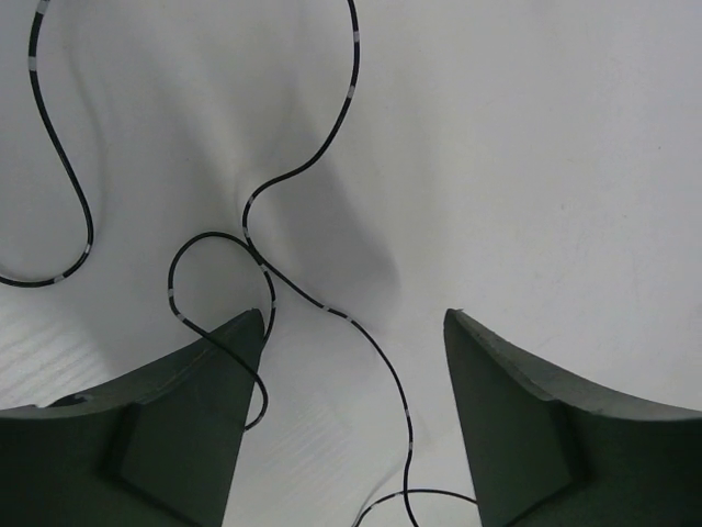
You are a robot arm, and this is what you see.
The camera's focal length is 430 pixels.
Operator: whats closer to the camera the spot at pixel (x=308, y=403) or the spot at pixel (x=463, y=347)
(a) the spot at pixel (x=463, y=347) (b) the spot at pixel (x=308, y=403)
Robot: (a) the spot at pixel (x=463, y=347)
Operator: whats closer to the camera the spot at pixel (x=432, y=195) or the spot at pixel (x=139, y=40)
(a) the spot at pixel (x=139, y=40) (b) the spot at pixel (x=432, y=195)
Robot: (a) the spot at pixel (x=139, y=40)
Operator: whats closer to the camera the spot at pixel (x=686, y=48) or the spot at pixel (x=462, y=403)
(a) the spot at pixel (x=686, y=48) (b) the spot at pixel (x=462, y=403)
Robot: (b) the spot at pixel (x=462, y=403)
Operator: Where along the depth axis is the spot at pixel (x=207, y=76), counting from the camera?
(a) 31 cm (b) 20 cm (c) 13 cm
Robot: (c) 13 cm
Operator: How far is the spot at pixel (x=432, y=195) located from the spot at pixel (x=462, y=403)?
(a) 4 cm (b) 8 cm
Robot: (b) 8 cm
